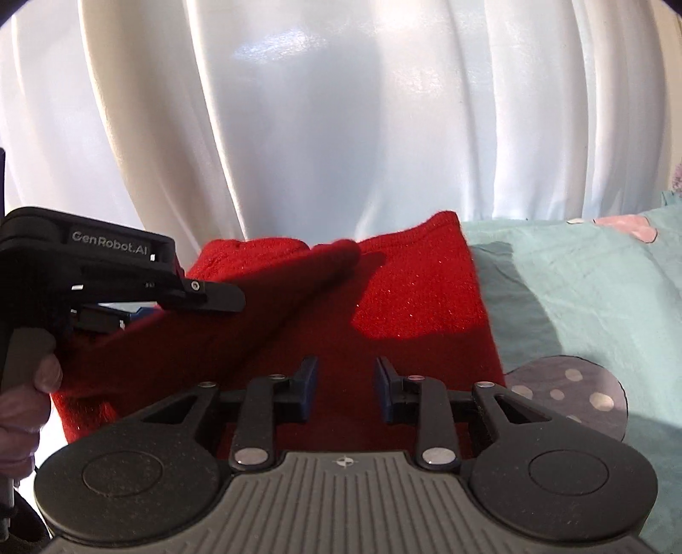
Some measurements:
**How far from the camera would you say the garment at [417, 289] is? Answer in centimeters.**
20.4 cm

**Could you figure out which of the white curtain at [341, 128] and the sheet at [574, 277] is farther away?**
the white curtain

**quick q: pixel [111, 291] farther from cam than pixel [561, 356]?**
nope

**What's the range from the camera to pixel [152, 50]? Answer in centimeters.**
27.4 cm

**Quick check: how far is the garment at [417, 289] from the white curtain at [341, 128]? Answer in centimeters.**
26.4 cm

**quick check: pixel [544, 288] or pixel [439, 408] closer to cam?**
pixel [439, 408]

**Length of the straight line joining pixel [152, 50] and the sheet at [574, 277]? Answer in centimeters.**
56.7 cm

